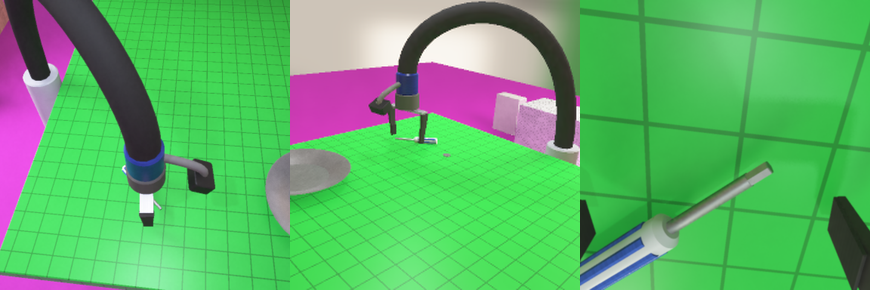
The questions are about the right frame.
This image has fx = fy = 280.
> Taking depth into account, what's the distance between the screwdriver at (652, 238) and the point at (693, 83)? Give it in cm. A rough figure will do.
7cm
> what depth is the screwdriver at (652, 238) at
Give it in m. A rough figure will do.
0.12m
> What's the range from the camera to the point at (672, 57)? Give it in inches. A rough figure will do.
4in
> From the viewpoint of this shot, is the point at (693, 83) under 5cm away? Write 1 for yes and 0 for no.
0
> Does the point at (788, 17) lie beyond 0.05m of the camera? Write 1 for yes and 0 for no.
1
